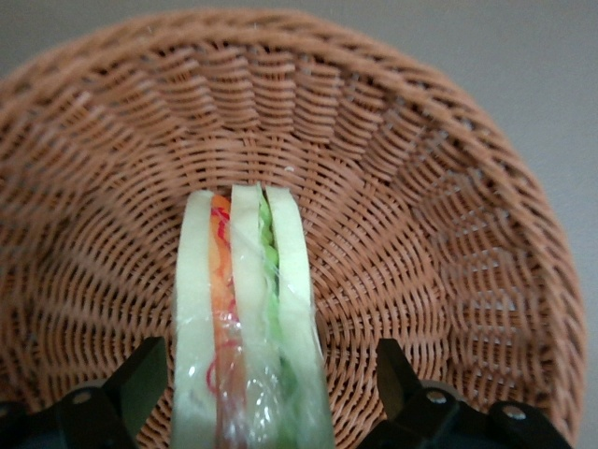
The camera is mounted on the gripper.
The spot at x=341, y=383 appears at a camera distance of 18.8 centimetres.
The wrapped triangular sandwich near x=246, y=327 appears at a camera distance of 12.3 centimetres.
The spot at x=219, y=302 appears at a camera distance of 12.6 centimetres.
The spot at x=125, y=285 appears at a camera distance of 18.1 centimetres.
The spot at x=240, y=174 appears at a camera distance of 17.6 centimetres.
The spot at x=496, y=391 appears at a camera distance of 17.2 centimetres.
